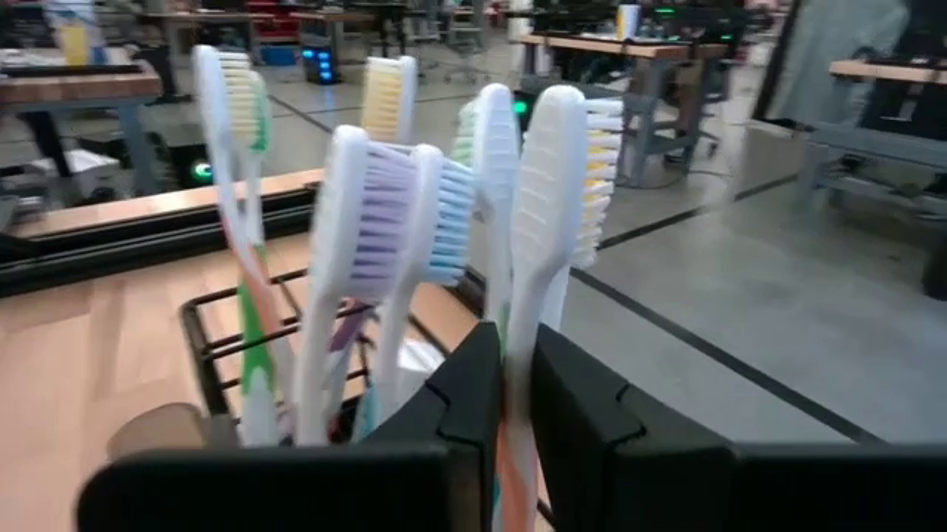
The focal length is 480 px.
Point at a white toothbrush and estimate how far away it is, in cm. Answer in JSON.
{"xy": [366, 192], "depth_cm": 8.5}
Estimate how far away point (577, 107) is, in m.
0.081
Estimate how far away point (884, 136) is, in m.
2.148
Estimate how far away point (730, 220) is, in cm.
264.3
